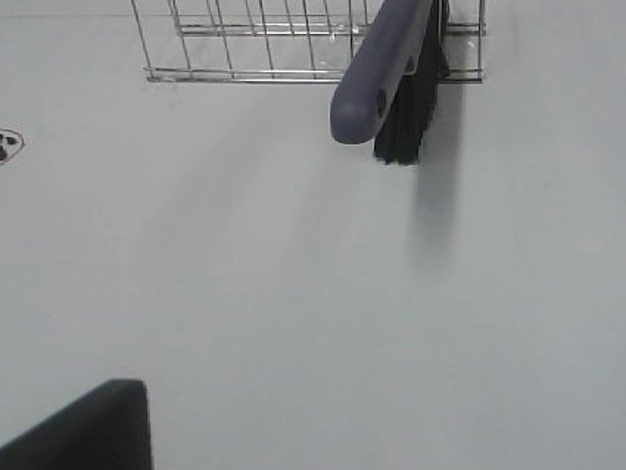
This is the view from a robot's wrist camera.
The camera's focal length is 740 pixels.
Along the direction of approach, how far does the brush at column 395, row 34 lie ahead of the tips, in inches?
15.2 inches.
